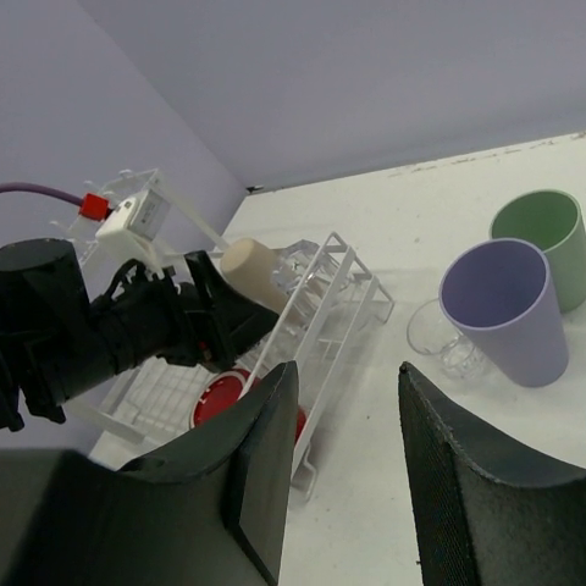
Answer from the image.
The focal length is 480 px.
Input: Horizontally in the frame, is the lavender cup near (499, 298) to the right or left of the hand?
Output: right
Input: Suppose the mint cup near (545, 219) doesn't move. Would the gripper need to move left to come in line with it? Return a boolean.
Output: false
